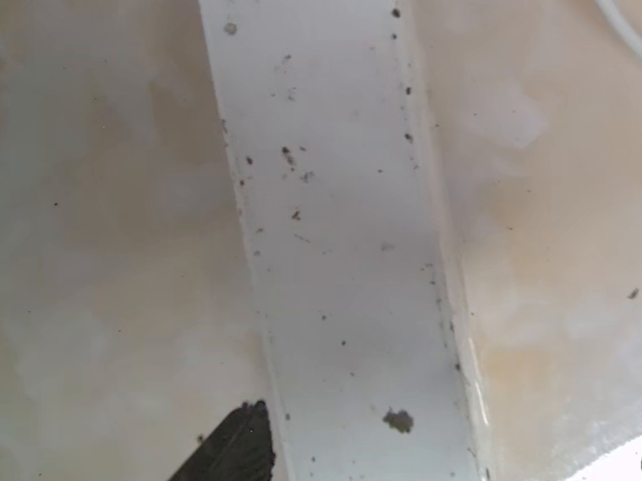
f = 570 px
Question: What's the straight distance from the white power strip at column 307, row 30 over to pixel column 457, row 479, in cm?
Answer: Around 9.8 cm, point to point.

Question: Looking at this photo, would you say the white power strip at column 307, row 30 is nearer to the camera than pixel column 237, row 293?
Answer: yes

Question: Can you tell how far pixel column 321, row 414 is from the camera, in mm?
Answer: About 137 mm from the camera.

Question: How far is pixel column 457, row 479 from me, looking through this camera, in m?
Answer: About 0.133 m from the camera.

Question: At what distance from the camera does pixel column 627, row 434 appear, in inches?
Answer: 5.7 in, roughly.

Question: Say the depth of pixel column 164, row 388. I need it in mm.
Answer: It's about 168 mm away.

